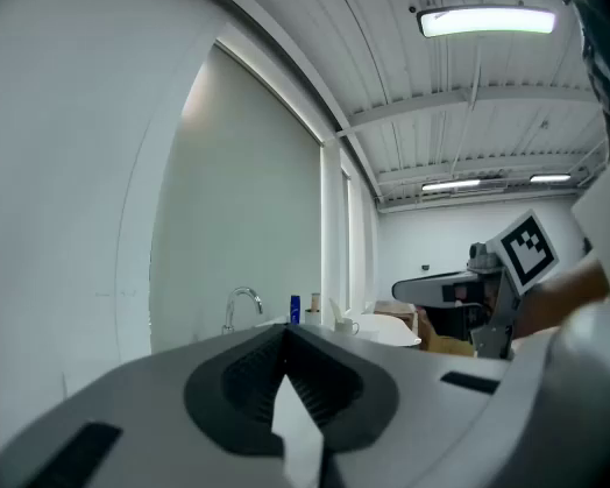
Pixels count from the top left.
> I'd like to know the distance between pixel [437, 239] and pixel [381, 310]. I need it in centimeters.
333.0
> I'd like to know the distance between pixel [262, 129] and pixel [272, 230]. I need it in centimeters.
70.0
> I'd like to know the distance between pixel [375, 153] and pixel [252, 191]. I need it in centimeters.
271.8
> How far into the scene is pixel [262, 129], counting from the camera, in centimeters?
104.6
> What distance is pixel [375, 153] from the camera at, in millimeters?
2786
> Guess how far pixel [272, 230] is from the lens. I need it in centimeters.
109.6
